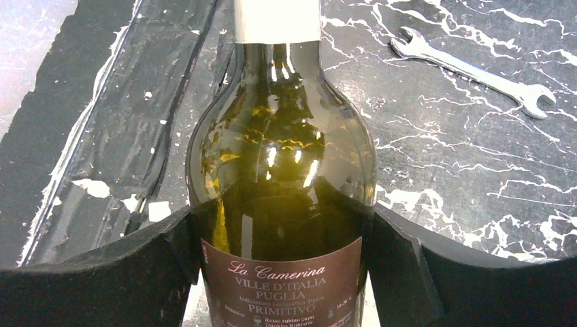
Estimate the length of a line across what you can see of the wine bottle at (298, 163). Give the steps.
True size: about 6.7 cm
Edge pixels: (186, 163), (375, 163)
Apparent size = 375 - 186 = 189 px
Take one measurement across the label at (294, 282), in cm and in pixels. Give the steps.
True size: about 5.7 cm
Edge pixels: (205, 284), (357, 282)
Apparent size = sqrt((357 - 205)^2 + (284 - 282)^2) = 152 px
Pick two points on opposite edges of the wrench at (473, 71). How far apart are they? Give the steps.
True size: about 13.9 cm
Edge pixels: (408, 41), (537, 101)
Apparent size = sqrt((537 - 408)^2 + (101 - 41)^2) = 142 px
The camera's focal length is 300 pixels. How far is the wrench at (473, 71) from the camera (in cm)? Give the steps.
Distance from the camera = focal length * true size / apparent size = 300 * 13.9 / 142 = 29.4 cm
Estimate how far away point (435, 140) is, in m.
0.273
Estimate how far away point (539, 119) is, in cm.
28.9
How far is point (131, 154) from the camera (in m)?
0.249
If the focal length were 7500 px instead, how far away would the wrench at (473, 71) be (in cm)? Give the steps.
Distance from the camera = focal length * true size / apparent size = 7500 * 13.9 / 142 = 734.2 cm
